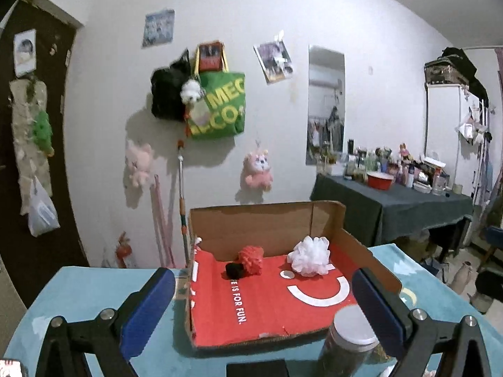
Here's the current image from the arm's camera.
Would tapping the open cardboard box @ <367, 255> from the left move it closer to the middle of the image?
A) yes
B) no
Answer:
B
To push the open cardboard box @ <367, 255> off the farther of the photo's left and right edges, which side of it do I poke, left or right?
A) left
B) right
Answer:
B
